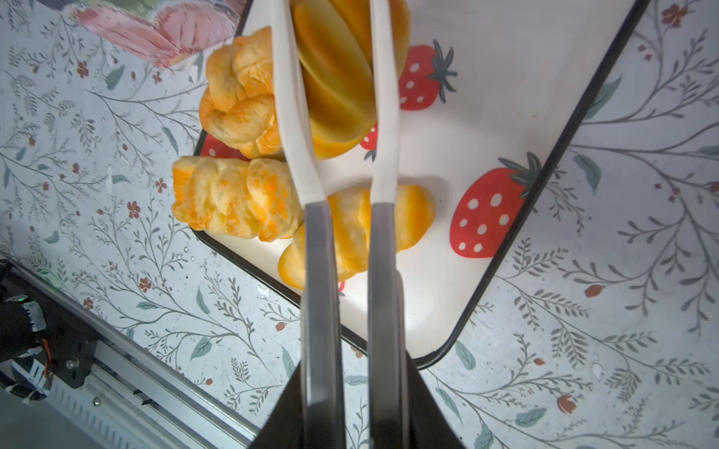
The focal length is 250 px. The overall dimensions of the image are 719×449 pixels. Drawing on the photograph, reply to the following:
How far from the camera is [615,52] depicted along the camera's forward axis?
15.3 centimetres

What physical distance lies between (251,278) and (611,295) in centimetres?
28.5

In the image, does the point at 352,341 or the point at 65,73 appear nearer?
the point at 352,341

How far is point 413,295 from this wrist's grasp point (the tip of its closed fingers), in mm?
116

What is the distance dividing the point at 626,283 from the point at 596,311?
0.025 meters

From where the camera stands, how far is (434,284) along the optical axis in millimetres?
196

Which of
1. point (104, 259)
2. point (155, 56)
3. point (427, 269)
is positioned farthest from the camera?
point (104, 259)

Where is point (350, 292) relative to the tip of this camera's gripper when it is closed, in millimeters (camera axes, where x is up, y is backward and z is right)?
(-8, -119, -4)

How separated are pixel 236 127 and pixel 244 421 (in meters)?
0.262

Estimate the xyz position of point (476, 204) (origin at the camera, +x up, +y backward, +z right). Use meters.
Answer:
(0.010, -0.187, 0.089)

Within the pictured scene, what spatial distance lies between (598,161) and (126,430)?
1.691 feet

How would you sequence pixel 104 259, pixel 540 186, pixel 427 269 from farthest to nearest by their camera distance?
1. pixel 104 259
2. pixel 427 269
3. pixel 540 186

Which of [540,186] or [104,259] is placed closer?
[540,186]

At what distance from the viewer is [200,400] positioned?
0.261m

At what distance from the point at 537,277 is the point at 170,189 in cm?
34.1

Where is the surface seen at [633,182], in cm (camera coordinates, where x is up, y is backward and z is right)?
(2.3, -16.7, 18.4)

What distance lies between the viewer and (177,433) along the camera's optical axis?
272 millimetres

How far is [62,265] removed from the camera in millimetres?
306

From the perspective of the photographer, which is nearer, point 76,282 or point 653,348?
point 653,348

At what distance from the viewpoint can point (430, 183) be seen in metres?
0.195

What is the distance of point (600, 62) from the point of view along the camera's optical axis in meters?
0.161

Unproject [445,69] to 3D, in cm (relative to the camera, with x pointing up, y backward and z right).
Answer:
(10.5, -18.9, 6.7)

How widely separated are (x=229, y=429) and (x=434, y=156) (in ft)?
1.039

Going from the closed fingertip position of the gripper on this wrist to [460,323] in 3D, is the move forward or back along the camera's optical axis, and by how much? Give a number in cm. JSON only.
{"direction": "forward", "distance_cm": 8.6}

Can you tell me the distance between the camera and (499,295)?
189 mm

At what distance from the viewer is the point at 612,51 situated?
154 millimetres

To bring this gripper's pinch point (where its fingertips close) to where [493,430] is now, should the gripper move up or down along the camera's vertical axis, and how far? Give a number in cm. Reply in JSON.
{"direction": "down", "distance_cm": 10.3}
